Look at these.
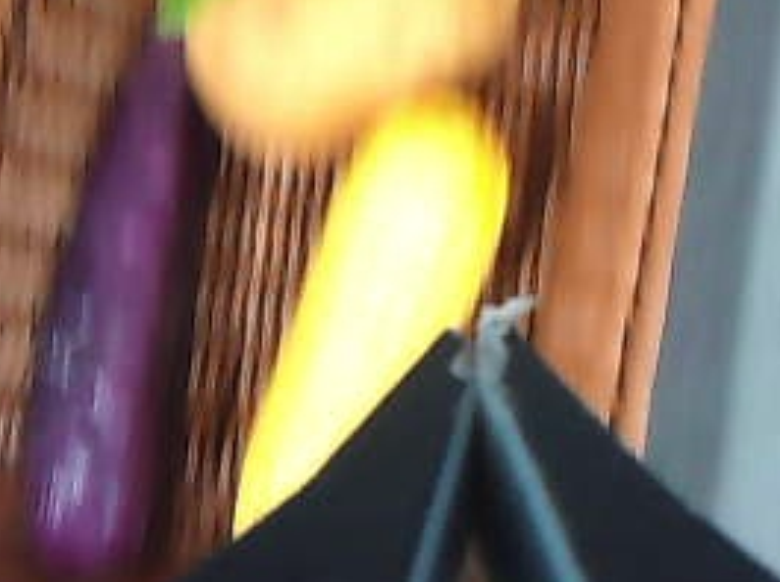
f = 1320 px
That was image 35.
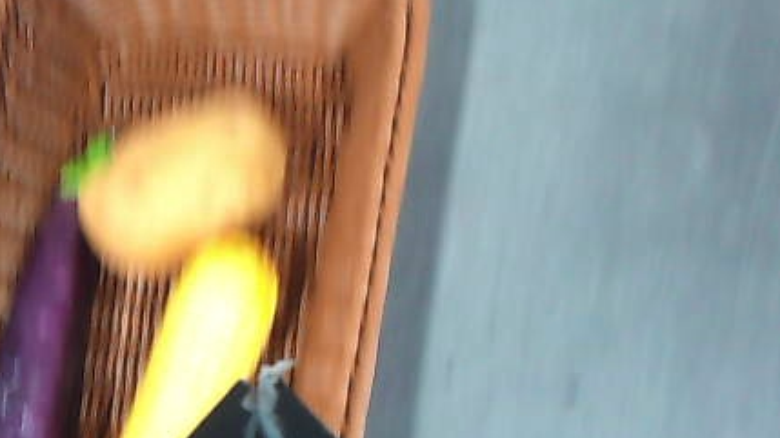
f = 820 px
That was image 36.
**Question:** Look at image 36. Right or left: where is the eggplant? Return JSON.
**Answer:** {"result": "left"}

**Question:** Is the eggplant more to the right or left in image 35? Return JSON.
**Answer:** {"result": "left"}

